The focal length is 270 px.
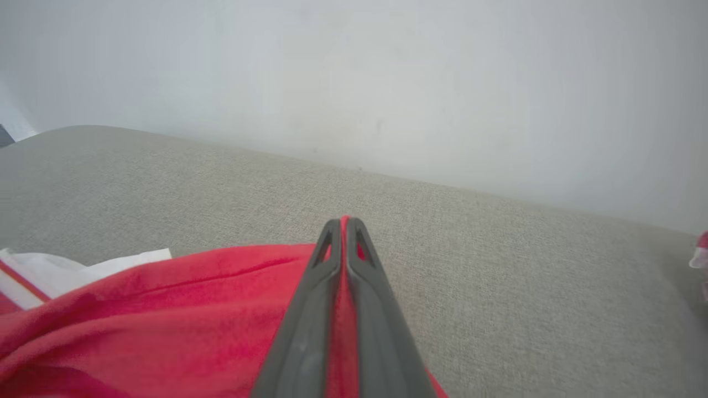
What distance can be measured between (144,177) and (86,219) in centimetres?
7.3

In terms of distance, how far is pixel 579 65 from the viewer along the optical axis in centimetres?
31.1

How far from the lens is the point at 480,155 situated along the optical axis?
1.345 feet

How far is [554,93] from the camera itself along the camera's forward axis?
13.22 inches

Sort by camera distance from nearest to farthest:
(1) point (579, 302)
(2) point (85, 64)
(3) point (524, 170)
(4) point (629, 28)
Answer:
1. (1) point (579, 302)
2. (4) point (629, 28)
3. (3) point (524, 170)
4. (2) point (85, 64)

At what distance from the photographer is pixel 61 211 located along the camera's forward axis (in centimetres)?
30.0

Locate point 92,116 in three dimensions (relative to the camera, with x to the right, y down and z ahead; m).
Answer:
(-0.663, -0.257, 0.653)

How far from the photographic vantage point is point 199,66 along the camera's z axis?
47.4cm

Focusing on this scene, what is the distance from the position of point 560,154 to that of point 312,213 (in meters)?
0.36

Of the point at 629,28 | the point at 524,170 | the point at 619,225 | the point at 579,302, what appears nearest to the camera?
the point at 579,302

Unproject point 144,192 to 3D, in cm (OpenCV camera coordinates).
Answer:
(-25.5, -3.1, 32.2)

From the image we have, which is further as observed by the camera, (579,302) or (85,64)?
(85,64)

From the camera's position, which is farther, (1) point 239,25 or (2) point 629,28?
(1) point 239,25

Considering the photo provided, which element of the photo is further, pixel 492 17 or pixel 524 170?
pixel 524 170

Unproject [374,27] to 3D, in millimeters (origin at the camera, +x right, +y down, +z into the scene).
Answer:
(27, -255, 358)

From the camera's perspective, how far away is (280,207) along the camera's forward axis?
0.925 feet

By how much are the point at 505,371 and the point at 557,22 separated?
37.4cm

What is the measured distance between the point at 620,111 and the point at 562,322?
0.32 meters

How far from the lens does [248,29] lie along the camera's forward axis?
0.41 metres

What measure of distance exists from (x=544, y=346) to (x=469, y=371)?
5.0 centimetres

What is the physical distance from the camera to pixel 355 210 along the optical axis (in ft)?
0.89

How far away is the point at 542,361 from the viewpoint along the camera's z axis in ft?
0.49

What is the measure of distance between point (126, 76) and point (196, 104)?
7.08 inches
